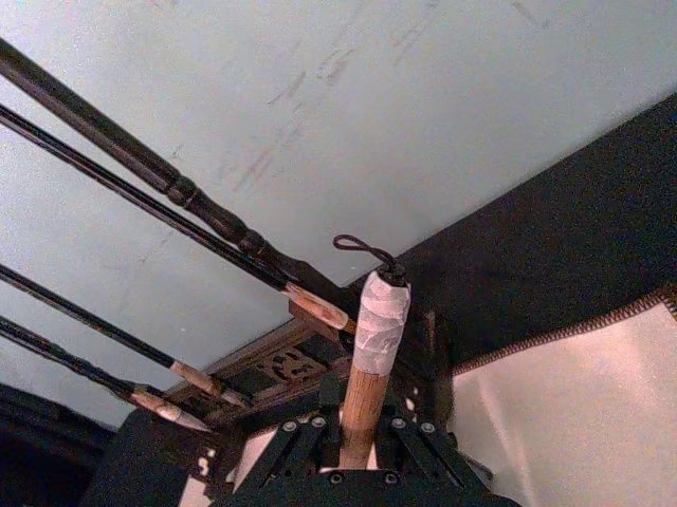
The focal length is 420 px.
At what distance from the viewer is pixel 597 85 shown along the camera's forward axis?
0.28m

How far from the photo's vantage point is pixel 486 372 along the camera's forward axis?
25.4 cm

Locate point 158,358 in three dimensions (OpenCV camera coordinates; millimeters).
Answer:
(-123, 73, 287)

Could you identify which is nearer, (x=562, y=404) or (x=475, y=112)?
(x=562, y=404)

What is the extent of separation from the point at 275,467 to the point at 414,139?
26.7 cm

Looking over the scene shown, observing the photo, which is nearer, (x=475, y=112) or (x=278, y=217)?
(x=475, y=112)

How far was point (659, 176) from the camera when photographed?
0.24 m

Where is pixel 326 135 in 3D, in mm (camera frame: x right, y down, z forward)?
(-8, -97, 340)

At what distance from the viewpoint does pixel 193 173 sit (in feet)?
1.28

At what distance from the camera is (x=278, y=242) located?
0.44m

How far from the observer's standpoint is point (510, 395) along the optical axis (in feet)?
0.76

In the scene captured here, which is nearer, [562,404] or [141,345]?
[562,404]

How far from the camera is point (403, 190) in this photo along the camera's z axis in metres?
0.37

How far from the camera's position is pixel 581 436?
7.60 inches

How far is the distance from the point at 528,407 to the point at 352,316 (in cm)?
10.5

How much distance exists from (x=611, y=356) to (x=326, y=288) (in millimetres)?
146

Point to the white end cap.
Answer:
(378, 312)

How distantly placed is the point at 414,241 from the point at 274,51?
0.684 ft
